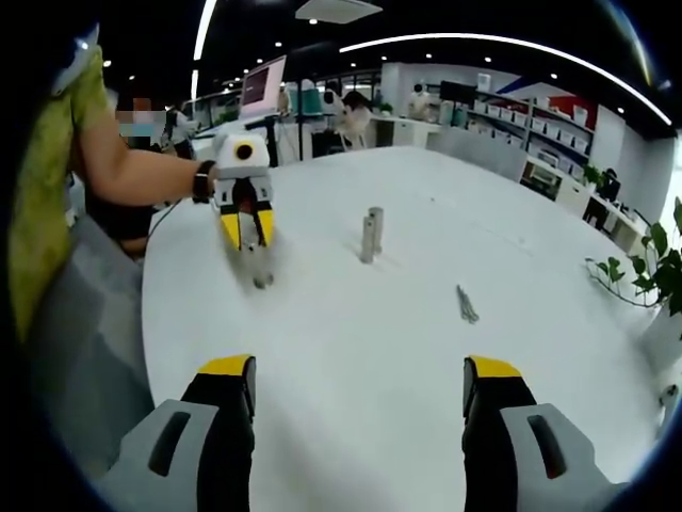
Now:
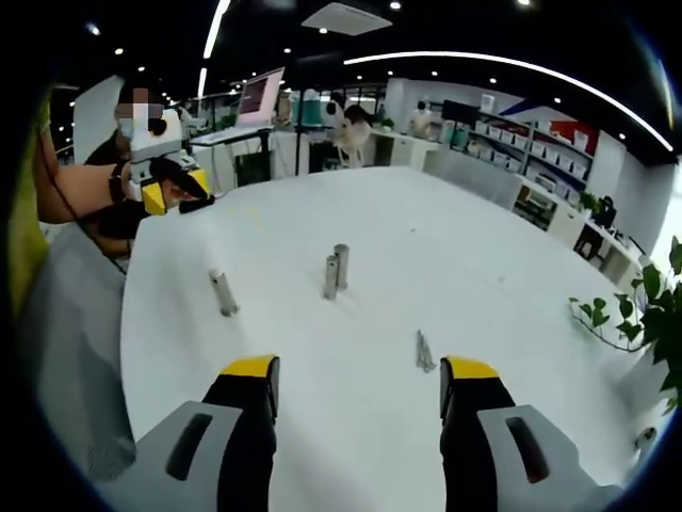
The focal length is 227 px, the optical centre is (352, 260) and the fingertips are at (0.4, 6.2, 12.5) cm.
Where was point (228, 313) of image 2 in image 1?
[262, 285]
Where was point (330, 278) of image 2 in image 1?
[368, 241]
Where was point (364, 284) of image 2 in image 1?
[398, 247]
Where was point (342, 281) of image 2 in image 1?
[377, 244]
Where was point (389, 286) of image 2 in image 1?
[421, 248]
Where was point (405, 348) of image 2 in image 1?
[448, 303]
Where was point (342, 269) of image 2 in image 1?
[377, 231]
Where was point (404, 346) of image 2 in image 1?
[447, 301]
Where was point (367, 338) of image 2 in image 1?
[410, 296]
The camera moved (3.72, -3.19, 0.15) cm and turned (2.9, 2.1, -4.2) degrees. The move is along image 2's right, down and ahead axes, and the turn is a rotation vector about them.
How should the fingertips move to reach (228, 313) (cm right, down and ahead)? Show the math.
Match in image 1: (262, 285)
Lens distortion: too large to triangulate
Estimated depth ≈ 25.0 cm
Right of the camera ≈ -15.6 cm
Down from the camera ≈ 6.6 cm
Offset = (right, down, depth) - fingertips = (-15.6, 6.6, 25.0) - (0.4, 6.2, 12.5) = (-16.0, 0.4, 12.5) cm
Would closing now pinch that exact spot? no
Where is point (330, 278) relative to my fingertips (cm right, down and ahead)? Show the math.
Match in image 1: (368, 241)
Lens distortion: small
Without the rotation = (368, 241) rotated by (-2.9, -2.1, 4.2) degrees = (361, 253)
Parallax in x = 361 - 330 = 31 px
Pixels from centre = 361 - 352 = 9 px
Depth = (focal length · move right - pixels from centre · move ahead) / parallax = (227 · 3.72 - 9 · 0.15) / 31 = (844.44 - 1.35) / 31 = 843.09 / 31 = 27.2 cm
Right of the camera = (x - centre x) · depth / focal length = (330 - 352) · 27.2 / 227 = -2.6 cm
Down from the camera = (y - centre y) · depth / focal length = (278 - 260) · 27.2 / 227 = 2.2 cm
Offset = (right, down, depth) - fingertips = (-2.6, 2.2, 27.2) - (0.4, 6.2, 12.5) = (-3.0, -4.0, 14.7) cm
Would closing now pinch that exact spot? no
